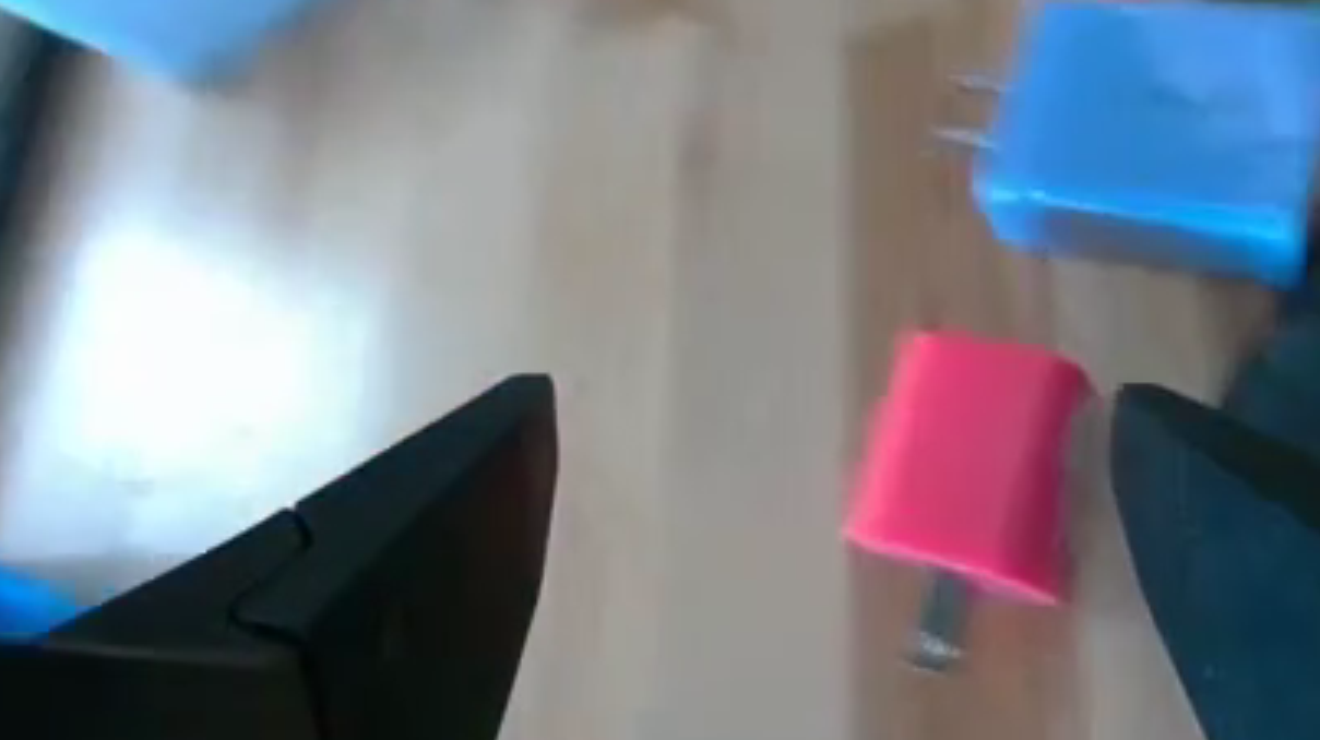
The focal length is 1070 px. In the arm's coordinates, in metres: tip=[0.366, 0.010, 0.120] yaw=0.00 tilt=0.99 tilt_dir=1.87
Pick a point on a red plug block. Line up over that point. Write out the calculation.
Red plug block: pixel (977, 460)
Where the gripper would land: (1034, 656)
Offset right in the picture ≈ 0.002 m
Offset up in the picture ≈ 0.024 m
Picture right, in the arm's axes = (cos(yaw), sin(yaw)) = (cos(0.00), sin(0.00)) = (1.000, 0.000)
Picture up, in the arm's axes = (-sin(yaw), cos(yaw)) = (0.000, 1.000)
Move = offset right * picture right + offset up * picture up = 0.002 * (1.000, 0.000) + 0.024 * (0.000, 1.000) = (0.002, 0.024) m
Target = tip + move = (0.366, 0.010) + (0.002, 0.024) = (0.368, 0.034) m
Distance to move = sqrt(0.002^2 + 0.024^2) = 0.024 m
Lined up to begin with (within 0.02 m)? 0.024 >= 0.02, so no
